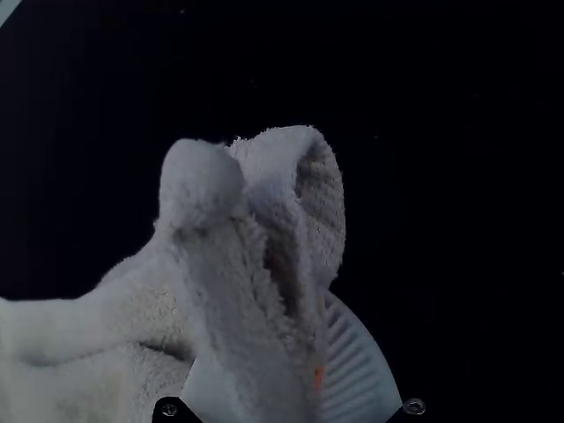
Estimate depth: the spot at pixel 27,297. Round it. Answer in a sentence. In camera coordinates, the spot at pixel 27,297 has a depth of 31cm.
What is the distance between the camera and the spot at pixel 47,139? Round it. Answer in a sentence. The z-distance from the camera to the spot at pixel 47,139 is 35cm.
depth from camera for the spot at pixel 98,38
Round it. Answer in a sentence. From where the picture was taken, the spot at pixel 98,38 is about 35cm away.
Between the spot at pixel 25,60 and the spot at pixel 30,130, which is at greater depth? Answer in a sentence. From the camera's viewpoint, the farther of the spot at pixel 25,60 and the spot at pixel 30,130 is the spot at pixel 25,60.
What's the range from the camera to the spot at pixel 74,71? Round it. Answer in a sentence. Measured from the camera, the spot at pixel 74,71 is 36cm away.
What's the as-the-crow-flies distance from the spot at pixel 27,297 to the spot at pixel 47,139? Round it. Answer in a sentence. The Euclidean distance from the spot at pixel 27,297 to the spot at pixel 47,139 measures 13cm.
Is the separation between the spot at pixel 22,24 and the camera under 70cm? yes
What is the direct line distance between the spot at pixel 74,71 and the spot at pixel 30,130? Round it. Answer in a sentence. As the crow flies, the spot at pixel 74,71 to the spot at pixel 30,130 is 7cm.
